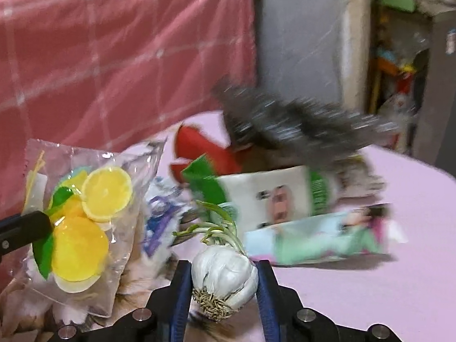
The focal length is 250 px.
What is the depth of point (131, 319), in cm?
7.3
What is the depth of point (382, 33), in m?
0.900
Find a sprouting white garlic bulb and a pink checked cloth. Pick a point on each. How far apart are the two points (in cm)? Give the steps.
Sprouting white garlic bulb: pixel (225, 279), depth ≈ 10.1 cm
Pink checked cloth: pixel (90, 61), depth ≈ 24.0 cm
Difference in the image plane ≈ 25.8 cm
Depth difference = 24.0 − 10.1 = 13.9 cm
Total distance = √(difference in the image plane² + depth difference²) = √(25.8² + 13.9²) = 29.3 cm
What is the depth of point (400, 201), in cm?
20.8
